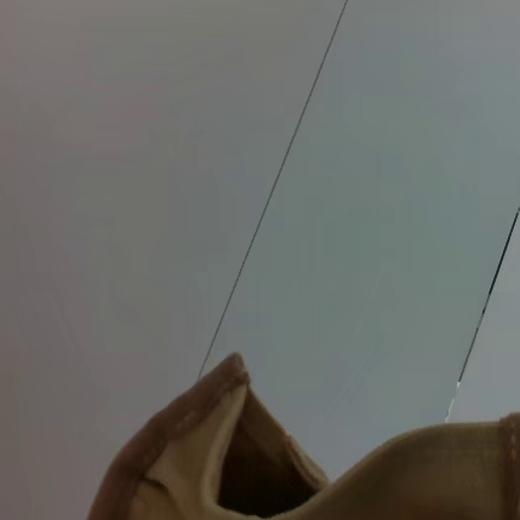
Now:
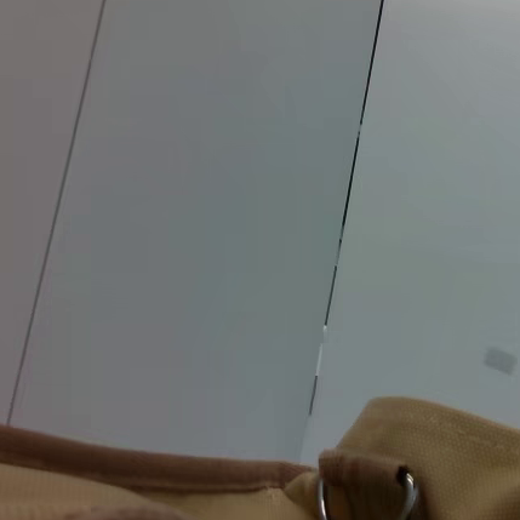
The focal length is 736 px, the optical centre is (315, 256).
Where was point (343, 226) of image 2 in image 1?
[493, 284]
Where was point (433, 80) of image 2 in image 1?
out of view
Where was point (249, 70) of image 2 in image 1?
[434, 129]
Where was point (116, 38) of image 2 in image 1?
[330, 90]
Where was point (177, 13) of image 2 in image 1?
[383, 73]
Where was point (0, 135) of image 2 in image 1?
[227, 164]
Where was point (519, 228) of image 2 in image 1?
out of view
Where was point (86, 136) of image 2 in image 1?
[291, 173]
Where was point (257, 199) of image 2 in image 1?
[421, 247]
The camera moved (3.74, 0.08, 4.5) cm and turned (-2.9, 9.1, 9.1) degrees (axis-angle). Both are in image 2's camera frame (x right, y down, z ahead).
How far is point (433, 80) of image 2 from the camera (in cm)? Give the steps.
In image 1: out of view, so can't triangulate
Estimated depth ≈ 87.6 cm
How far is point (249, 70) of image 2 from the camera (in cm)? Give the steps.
In image 1: (434, 129)
Lens distortion: small
Without the rotation = (434, 129) rotated by (2.9, -9.1, -9.1) degrees = (293, 84)
Disparity in x = 293 - 249 = 44 px
Pixels from centre = 293 - 315 = -22 px
Depth = (focal length · move right - pixels from centre · move ahead) / disparity = (736 · 3.74 - (-22) · 4.5) / 44 = (2752.64 - (-99)) / 44 = 2851.64 / 44 = 64.8 cm
